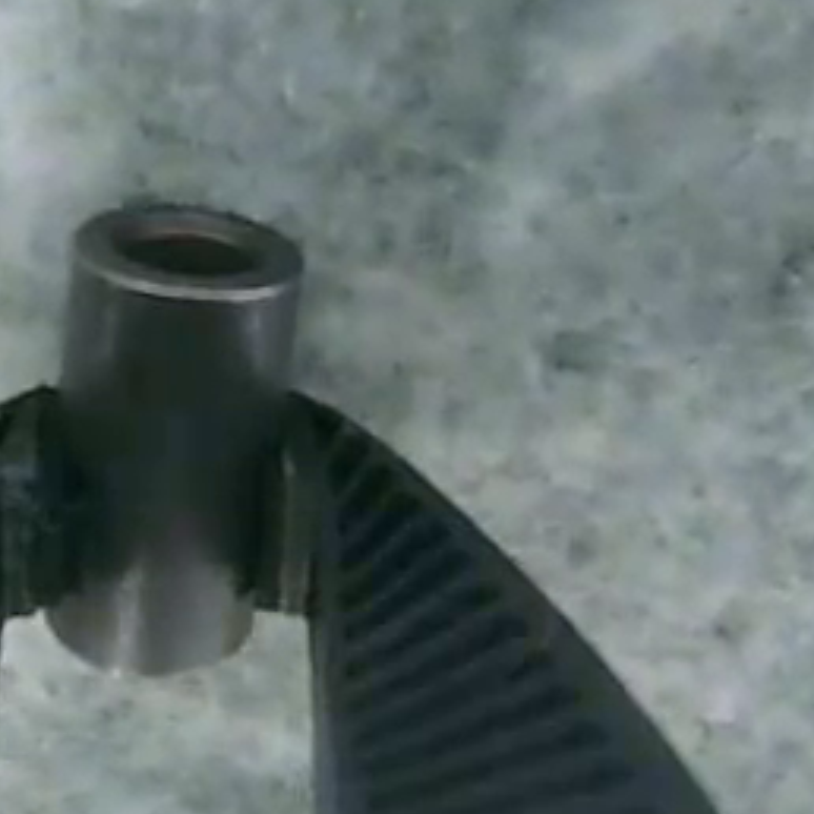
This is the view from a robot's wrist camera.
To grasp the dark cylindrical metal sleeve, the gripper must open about 1.7 cm.
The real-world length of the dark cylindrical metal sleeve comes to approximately 3.9 cm.
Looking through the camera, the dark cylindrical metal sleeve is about 10.7 cm away.
